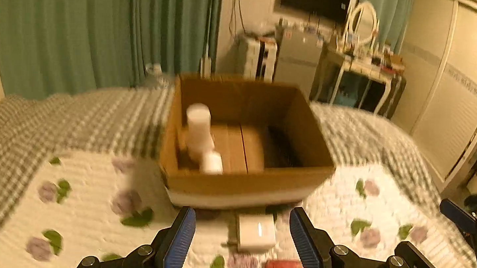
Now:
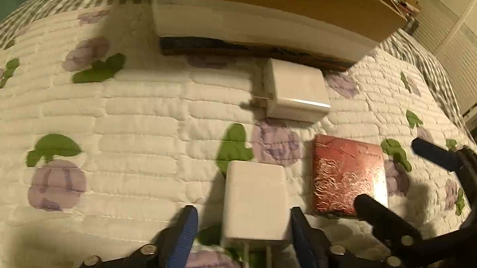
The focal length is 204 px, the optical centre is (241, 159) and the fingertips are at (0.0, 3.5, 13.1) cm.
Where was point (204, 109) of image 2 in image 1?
[200, 248]
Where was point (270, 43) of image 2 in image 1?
[239, 206]
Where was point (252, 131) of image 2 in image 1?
[228, 259]
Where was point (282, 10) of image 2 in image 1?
[240, 194]
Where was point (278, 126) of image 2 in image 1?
[244, 254]
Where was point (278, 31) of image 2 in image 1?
[241, 201]
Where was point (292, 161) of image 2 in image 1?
out of view
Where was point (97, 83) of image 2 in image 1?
[138, 227]
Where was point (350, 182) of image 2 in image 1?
out of view
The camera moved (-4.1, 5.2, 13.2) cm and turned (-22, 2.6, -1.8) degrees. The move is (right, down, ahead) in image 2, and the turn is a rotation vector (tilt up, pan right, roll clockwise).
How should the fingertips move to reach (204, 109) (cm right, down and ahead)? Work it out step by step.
In image 1: (200, 248)
Lens distortion: too large to triangulate
Depth by eye ~ 14.2 cm
Right of the camera = (x - centre x) * depth / focal length = (204 - 241) * 14.2 / 204 = -2.6 cm
Down from the camera = (y - centre y) * depth / focal length = (109 - 159) * 14.2 / 204 = -3.5 cm
Offset = (right, down, depth) - fingertips = (-2.6, -3.5, 14.2) - (0.0, 3.5, 13.1) = (-2.6, -7.0, 1.1) cm
Between the fingers? no
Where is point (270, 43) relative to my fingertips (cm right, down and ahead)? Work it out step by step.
In image 1: (239, 206)
Lens distortion: too large to triangulate
Depth by eye ~ 15.1 cm
Right of the camera ~ 2.5 cm
Down from the camera ~ -9.8 cm
Offset = (right, down, depth) - fingertips = (2.5, -9.8, 15.1) - (0.0, 3.5, 13.1) = (2.5, -13.3, 2.0) cm
Between the fingers? no
